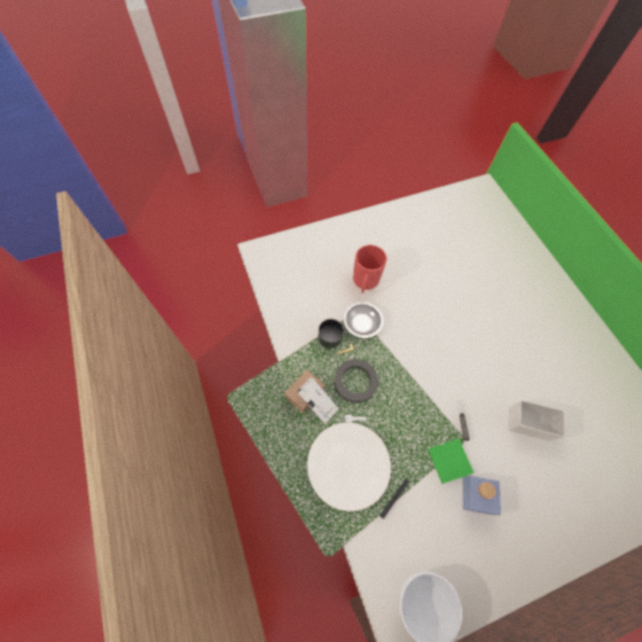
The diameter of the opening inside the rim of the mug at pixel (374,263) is 8.2 centimetres.
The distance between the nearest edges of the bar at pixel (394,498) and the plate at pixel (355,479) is 2.5 centimetres.
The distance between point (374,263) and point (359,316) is 17.6 centimetres.
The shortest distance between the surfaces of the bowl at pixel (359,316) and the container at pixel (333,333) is 1.3 centimetres.
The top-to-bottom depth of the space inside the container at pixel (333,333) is 4.4 centimetres.
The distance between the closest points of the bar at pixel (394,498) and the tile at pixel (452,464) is 7.3 centimetres.
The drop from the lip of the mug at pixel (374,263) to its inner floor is 10.4 centimetres.
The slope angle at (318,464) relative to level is 18°.
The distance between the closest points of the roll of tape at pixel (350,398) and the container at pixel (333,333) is 5.3 centimetres.
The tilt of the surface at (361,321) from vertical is 90°.
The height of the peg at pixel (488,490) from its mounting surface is 1.4 centimetres.
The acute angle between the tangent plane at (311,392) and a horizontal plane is 37°.
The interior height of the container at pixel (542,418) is 5.9 centimetres.
